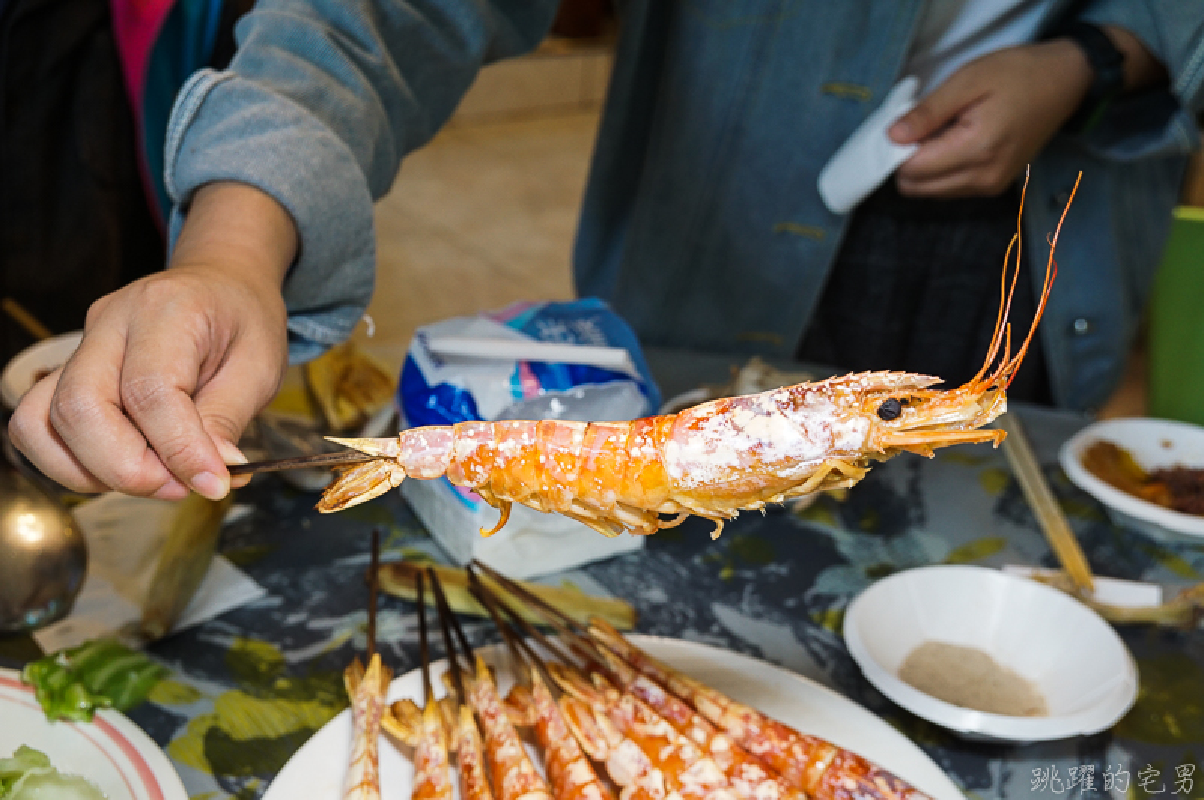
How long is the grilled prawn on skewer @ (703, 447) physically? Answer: 7.9 inches
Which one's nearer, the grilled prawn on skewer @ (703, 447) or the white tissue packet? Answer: the grilled prawn on skewer
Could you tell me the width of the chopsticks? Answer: 0.4 inches
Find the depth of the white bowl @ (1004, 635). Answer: 18.6 inches
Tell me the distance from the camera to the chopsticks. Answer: 22.0 inches
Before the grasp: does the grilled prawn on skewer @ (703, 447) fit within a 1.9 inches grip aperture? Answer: yes
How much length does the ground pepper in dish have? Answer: 2.2 inches
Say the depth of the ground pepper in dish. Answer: 17.9 inches
